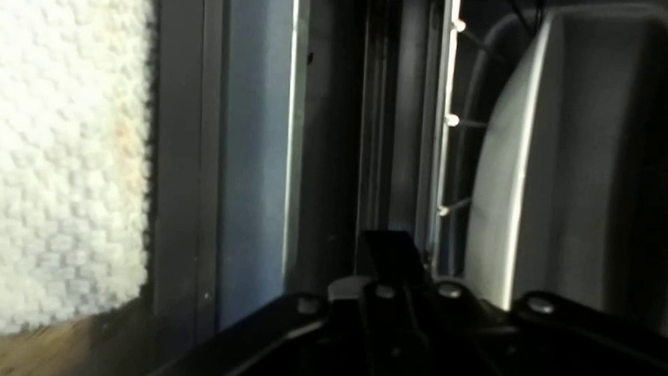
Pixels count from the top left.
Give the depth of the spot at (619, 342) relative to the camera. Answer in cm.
11.1 cm.

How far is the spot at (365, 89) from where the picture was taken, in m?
0.254 m.

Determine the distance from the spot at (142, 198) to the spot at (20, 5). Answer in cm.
5.1 cm.

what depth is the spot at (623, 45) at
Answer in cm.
31.6 cm.

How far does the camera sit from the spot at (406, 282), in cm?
13.6 cm.

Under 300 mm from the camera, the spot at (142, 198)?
Yes.

